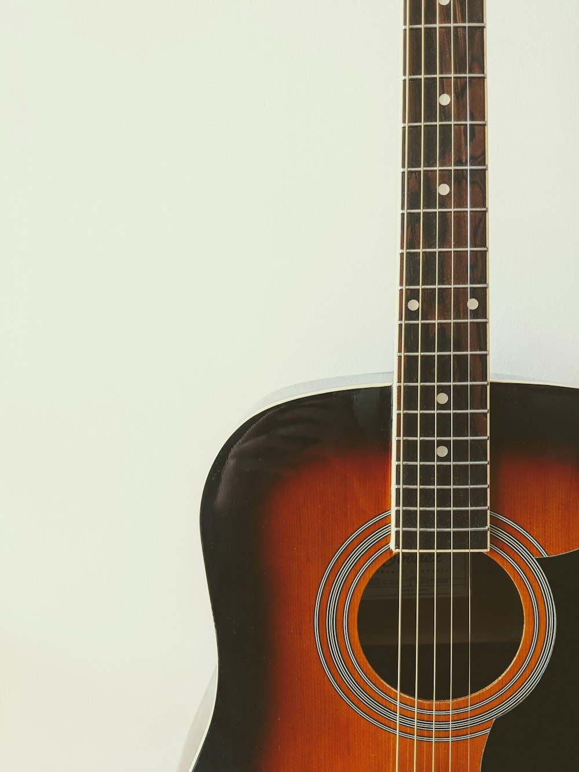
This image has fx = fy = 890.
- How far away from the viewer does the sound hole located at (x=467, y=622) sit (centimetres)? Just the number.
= 55.2
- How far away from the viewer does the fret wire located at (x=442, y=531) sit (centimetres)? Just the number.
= 53.9
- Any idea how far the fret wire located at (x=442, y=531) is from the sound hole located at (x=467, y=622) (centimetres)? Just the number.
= 6.3
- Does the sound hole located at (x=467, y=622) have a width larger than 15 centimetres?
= No
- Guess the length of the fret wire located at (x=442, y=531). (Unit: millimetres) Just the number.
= 56
